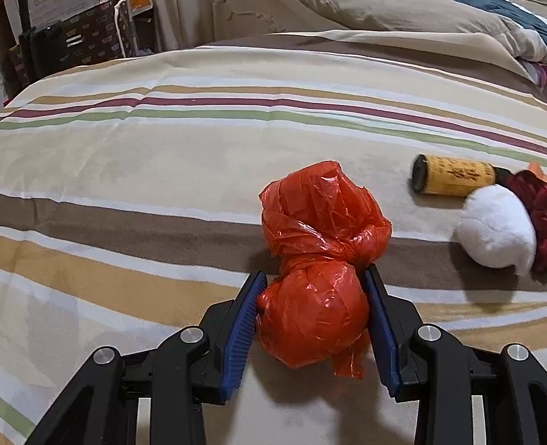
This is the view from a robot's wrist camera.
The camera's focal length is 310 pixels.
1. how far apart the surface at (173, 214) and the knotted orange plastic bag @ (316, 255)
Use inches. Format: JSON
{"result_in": 3.6}
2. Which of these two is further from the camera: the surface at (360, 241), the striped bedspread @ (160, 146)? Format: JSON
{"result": "striped bedspread @ (160, 146)"}
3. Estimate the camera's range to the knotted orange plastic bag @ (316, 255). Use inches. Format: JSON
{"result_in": 4.2}
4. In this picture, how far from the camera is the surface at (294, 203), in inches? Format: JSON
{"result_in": 4.3}
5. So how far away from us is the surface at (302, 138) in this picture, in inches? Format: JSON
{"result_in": 7.8}
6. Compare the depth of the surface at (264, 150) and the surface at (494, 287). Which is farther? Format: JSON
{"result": "surface at (264, 150)"}
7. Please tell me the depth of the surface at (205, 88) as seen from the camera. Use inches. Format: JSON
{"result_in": 9.7}
